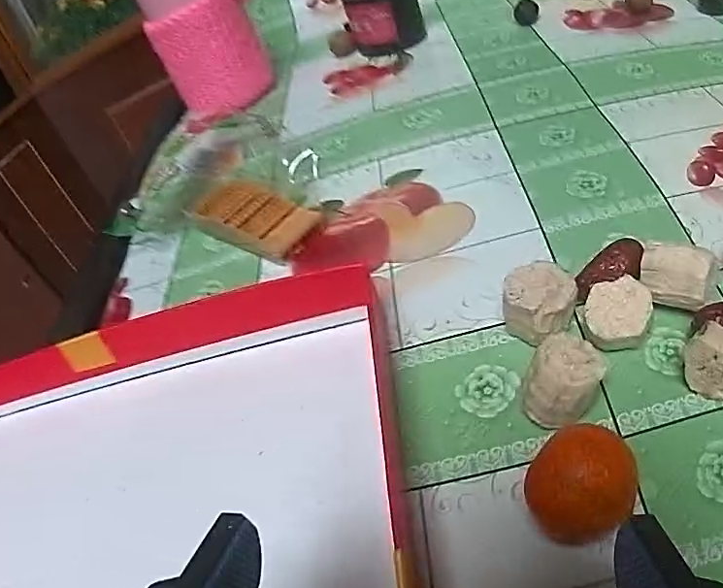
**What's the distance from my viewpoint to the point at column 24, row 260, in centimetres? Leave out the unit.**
130.0

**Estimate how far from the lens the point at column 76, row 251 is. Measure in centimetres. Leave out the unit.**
140.0

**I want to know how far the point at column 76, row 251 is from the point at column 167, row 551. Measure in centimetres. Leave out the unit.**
139.3

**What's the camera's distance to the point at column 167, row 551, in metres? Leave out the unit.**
0.190

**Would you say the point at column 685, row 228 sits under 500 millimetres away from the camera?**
Yes

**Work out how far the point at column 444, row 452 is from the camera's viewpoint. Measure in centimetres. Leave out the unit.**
19.3

